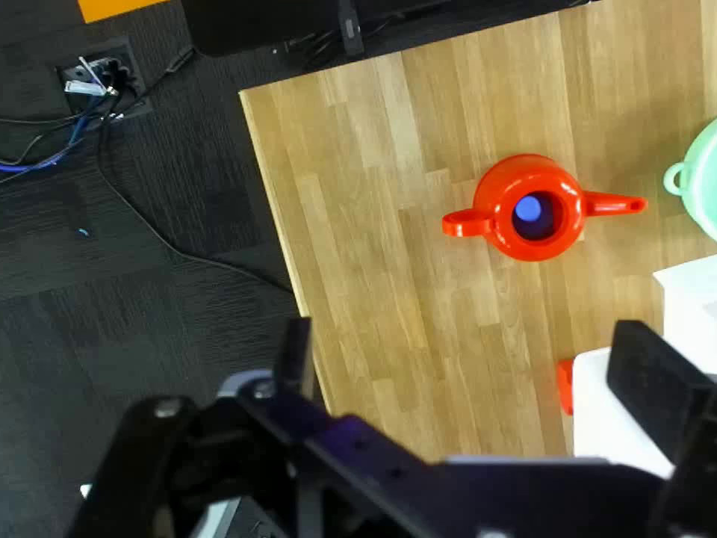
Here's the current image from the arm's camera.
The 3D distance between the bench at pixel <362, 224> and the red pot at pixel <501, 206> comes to 6.8 inches.
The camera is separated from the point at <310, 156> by 24.5 inches.
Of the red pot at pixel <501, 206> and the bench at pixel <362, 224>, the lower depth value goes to the red pot.
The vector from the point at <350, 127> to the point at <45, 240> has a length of 47.8 inches.
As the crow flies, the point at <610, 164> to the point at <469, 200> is 6.3 inches.
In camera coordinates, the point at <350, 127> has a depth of 24.0 inches.
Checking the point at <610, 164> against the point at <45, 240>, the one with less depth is the point at <610, 164>.
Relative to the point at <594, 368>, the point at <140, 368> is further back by 40.2 inches.
